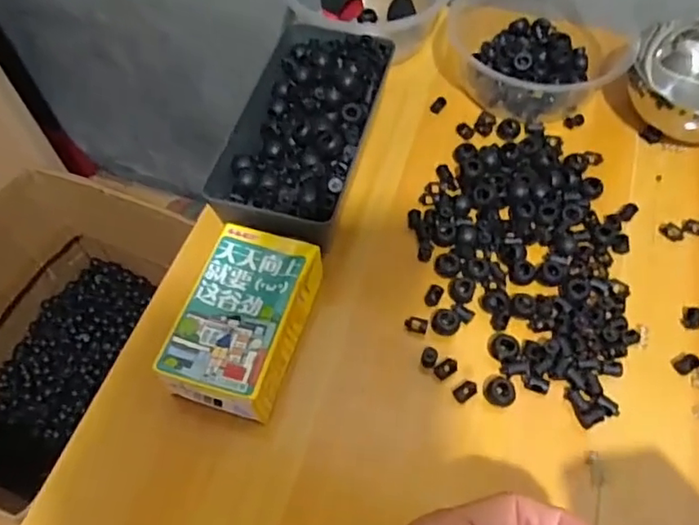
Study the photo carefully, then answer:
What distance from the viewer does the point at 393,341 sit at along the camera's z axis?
37.8cm

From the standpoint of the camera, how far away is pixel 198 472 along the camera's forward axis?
13.14 inches

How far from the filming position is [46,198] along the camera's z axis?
826 mm

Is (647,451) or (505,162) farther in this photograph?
(505,162)

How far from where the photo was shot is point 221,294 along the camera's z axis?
350mm

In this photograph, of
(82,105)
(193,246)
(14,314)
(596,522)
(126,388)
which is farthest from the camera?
(82,105)

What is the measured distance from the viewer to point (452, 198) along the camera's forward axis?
42.6 centimetres

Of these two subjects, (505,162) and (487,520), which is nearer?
(487,520)

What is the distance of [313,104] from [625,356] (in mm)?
275

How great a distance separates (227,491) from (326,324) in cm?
11.8

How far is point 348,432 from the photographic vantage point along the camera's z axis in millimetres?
344

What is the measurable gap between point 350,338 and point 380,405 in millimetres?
48

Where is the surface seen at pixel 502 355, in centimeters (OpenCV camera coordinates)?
(9.6, 5.8, 36.4)

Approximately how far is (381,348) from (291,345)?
0.058m

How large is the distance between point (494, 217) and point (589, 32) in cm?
24.4

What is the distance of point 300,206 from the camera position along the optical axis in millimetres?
375

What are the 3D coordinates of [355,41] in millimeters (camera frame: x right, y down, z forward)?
(5, -171, 450)

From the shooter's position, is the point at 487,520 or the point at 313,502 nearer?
the point at 487,520

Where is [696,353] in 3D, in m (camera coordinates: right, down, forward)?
(0.219, 0.058, 0.368)

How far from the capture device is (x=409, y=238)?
416 mm

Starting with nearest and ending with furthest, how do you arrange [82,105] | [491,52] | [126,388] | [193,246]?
[126,388]
[193,246]
[491,52]
[82,105]

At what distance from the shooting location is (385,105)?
19.35 inches

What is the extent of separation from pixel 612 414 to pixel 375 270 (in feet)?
0.565
